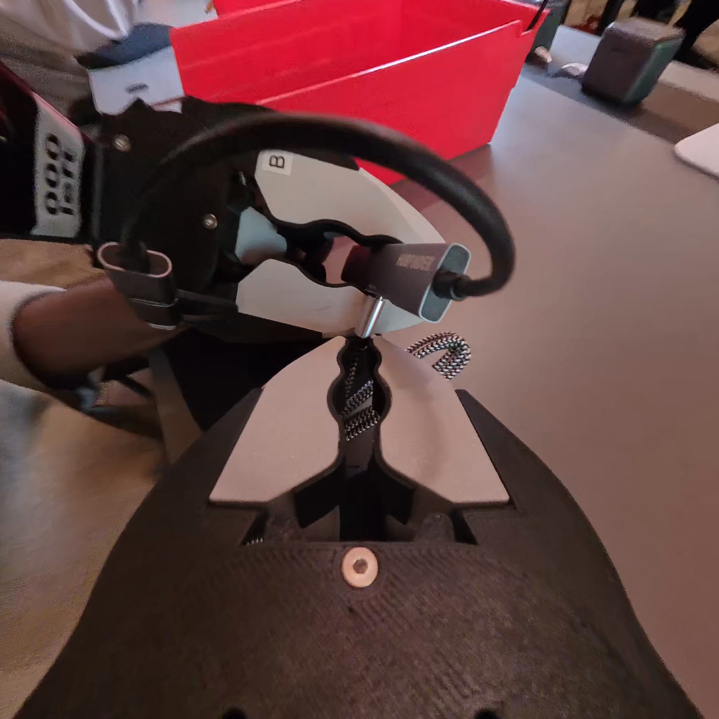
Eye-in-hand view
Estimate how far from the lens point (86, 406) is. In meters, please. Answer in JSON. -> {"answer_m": 0.219}
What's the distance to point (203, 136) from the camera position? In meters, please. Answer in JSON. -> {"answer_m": 0.061}
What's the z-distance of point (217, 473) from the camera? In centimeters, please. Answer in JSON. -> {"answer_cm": 6.9}
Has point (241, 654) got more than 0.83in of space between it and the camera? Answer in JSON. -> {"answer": true}
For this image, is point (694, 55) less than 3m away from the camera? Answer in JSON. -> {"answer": true}
